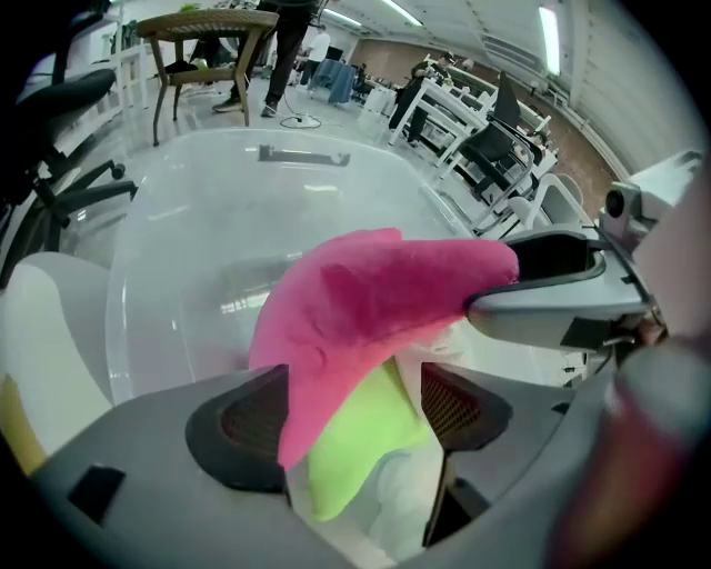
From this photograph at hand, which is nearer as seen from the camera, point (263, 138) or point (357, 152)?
point (263, 138)

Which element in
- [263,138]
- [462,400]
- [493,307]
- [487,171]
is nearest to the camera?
[462,400]

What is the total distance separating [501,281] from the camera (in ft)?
0.269

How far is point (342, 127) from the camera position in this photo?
1311mm

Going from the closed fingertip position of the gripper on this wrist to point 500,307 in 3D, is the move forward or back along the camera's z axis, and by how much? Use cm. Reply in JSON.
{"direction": "back", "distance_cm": 4.1}

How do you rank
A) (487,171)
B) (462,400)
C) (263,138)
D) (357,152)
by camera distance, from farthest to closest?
(487,171) → (357,152) → (263,138) → (462,400)

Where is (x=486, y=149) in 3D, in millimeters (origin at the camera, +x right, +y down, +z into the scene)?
(752, -805, 706)

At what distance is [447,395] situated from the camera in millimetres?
61

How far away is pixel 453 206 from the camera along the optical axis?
1280 millimetres

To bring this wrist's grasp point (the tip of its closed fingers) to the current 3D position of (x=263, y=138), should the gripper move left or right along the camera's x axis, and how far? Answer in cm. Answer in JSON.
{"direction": "left", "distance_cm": 16.0}

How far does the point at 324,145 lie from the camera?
25.6 centimetres

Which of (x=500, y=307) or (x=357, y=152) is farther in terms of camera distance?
(x=357, y=152)

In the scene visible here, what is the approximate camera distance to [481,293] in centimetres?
8.4

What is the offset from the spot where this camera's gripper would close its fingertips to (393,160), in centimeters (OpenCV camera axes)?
(6.6, -32.9, 21.5)

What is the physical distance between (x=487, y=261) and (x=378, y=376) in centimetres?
23.1

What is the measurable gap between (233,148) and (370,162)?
0.262m

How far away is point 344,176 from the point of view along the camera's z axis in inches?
12.73

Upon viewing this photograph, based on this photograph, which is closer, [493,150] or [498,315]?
[498,315]

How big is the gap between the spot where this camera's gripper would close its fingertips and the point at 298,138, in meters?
0.343

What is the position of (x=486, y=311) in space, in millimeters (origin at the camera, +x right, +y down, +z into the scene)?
(65, 15, 75)

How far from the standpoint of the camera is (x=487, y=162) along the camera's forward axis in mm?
674

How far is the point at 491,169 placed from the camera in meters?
0.671

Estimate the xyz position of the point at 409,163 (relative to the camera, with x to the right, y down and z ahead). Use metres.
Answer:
(0.109, -0.268, 0.323)

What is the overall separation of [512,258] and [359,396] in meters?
0.249

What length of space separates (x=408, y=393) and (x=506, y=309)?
0.831 feet

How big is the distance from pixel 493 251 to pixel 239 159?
0.340m

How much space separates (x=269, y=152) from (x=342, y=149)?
0.137 meters
